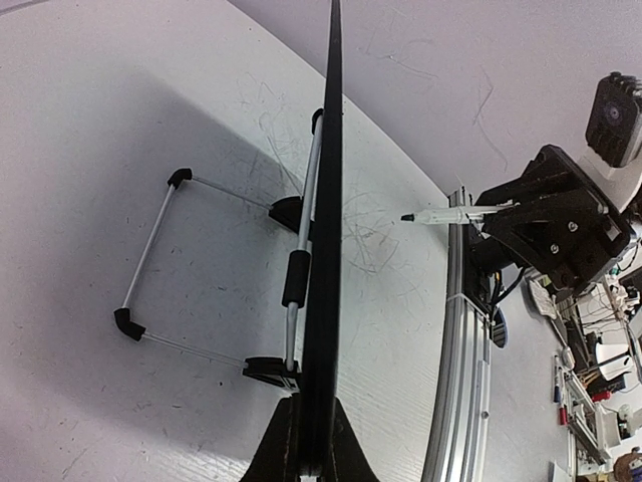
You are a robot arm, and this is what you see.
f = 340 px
Prompt: Tell me: the surface at (79, 79) or the marker located at (446, 215), which is nearer the camera? Reply in plain English.
Response: It looks like the marker located at (446, 215) is nearer.

Prompt: Which of the surface at (198, 143) or the surface at (553, 443) is the shorter distance from the camera? Reply in plain English.
Response: Closer: the surface at (198, 143)

Prompt: Say whether the surface at (144, 103) is located less than 20 centimeters from the camera that shot this. Answer yes or no.
Response: no

Prompt: Say the depth of the surface at (77, 312). Reply in plain English.
Response: Roughly 19.0 centimeters from the viewpoint.

Prompt: For this photo, is the surface at (144, 421) or the surface at (305, 156) closer to the camera? Reply in plain English.
Response: The closer one is the surface at (144, 421).

